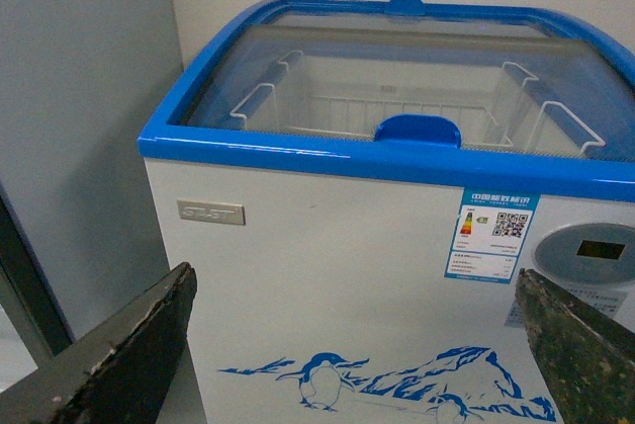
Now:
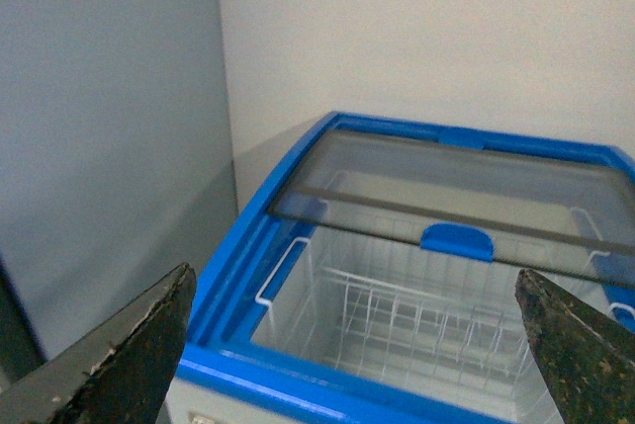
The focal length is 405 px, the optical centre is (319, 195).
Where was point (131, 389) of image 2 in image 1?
on the gripper
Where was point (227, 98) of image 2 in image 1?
out of view
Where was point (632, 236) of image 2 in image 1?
[558, 46]
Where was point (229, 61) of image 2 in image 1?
out of view
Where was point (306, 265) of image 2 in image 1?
[272, 116]
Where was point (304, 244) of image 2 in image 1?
[269, 94]
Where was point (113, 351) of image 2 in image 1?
on the gripper
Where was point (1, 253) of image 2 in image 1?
out of view
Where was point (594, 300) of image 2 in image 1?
[530, 123]
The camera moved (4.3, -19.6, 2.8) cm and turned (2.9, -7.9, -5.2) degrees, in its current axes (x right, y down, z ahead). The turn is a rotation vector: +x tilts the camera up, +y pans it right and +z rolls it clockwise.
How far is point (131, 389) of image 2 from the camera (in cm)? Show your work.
Same point in image 1: it moves with the camera, so can't triangulate
Depth ≈ 7.3 cm
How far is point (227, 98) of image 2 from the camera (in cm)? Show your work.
Same point in image 1: out of view, so can't triangulate
Depth ≈ 87.4 cm
